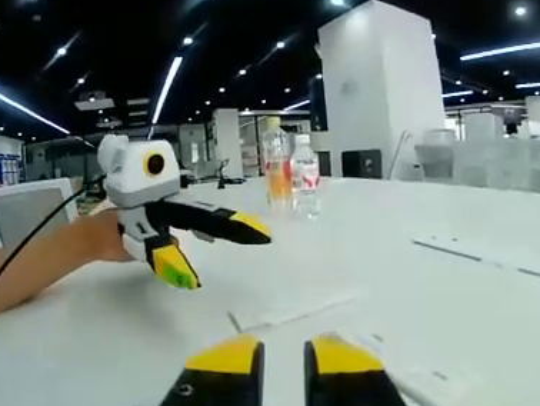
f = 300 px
Please compute the straight-line distance between the surface at <380, 303> and the surface at <265, 205>. Answer in a sentence. -> distance from the surface at <380, 303> to the surface at <265, 205> is roughly 63.0 centimeters
Please compare the surface at <523, 292> and the surface at <192, 136> and say which is nearer to the camera. Answer in a sentence. -> When the surface at <523, 292> and the surface at <192, 136> are compared by distance to the camera, the closer is the surface at <523, 292>.
Distance of the surface at <469, 229> from the lens? Answer in a sentence. -> In camera coordinates, the surface at <469, 229> has a depth of 42.4 centimeters.
For this image, determine the depth of the surface at <423, 260>. Tell me briefly. -> The surface at <423, 260> sits 33.6 centimeters from the camera.
Depth reading at the surface at <350, 318>? Answer in a sentence. -> In camera coordinates, the surface at <350, 318> has a depth of 23.6 centimeters.
The surface at <380, 303> or the surface at <265, 205>: which one is nearer the camera? Answer in a sentence. -> Of the surface at <380, 303> and the surface at <265, 205>, the one in front from the camera's view is the surface at <380, 303>.
